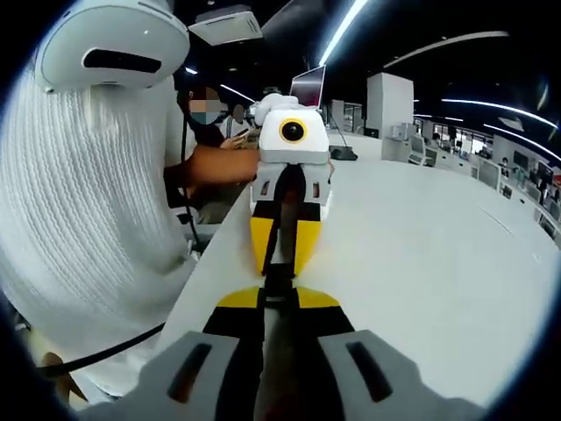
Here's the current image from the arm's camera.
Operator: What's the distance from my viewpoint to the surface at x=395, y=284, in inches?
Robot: roughly 5.2 inches
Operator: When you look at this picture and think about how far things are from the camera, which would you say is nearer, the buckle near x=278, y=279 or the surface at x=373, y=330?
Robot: the surface at x=373, y=330
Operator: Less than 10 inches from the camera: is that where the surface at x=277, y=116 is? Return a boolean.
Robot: true
